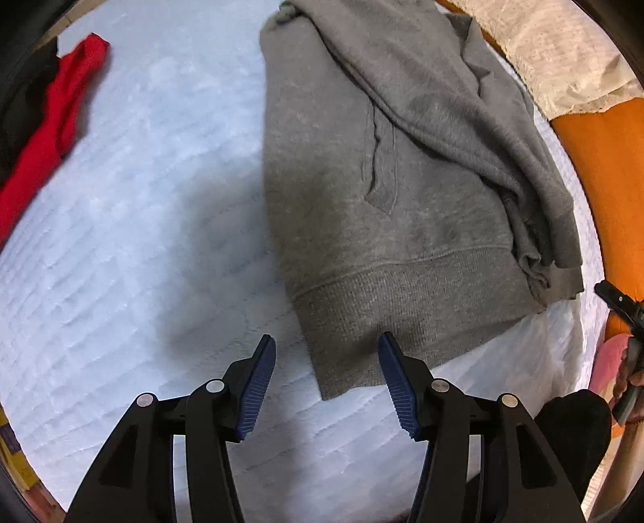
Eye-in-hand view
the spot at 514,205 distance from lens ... 16.4 cm.
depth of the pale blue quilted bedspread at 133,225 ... 11.4 cm.
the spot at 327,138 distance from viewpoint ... 14.3 cm.
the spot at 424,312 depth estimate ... 13.6 cm.
